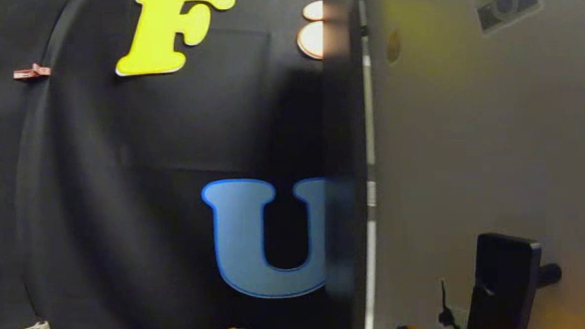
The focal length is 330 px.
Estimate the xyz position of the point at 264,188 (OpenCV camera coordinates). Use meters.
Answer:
(-0.060, 0.058, 0.665)

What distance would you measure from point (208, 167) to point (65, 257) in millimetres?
440

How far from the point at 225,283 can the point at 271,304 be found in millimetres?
114

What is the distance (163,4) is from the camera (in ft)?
2.332

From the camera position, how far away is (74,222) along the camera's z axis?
23.90 inches

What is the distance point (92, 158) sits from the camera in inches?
25.03

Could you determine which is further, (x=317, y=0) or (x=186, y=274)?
(x=317, y=0)

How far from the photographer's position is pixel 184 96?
26.89 inches

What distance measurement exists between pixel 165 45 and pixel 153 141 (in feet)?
0.913

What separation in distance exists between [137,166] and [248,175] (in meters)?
0.254

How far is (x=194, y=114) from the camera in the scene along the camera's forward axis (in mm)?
680

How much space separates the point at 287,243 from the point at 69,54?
795 mm

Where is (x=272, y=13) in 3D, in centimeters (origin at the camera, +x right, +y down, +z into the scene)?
(-6.0, -43.8, 73.1)

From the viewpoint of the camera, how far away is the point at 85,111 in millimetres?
646

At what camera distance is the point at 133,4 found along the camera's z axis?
701mm

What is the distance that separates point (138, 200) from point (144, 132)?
6.82 inches

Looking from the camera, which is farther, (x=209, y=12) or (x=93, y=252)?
(x=209, y=12)

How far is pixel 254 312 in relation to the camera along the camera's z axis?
63.3 centimetres

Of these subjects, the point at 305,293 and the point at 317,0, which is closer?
the point at 305,293

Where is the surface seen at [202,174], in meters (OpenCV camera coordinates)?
(-0.194, 0.024, 0.665)

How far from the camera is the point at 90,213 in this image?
617 millimetres
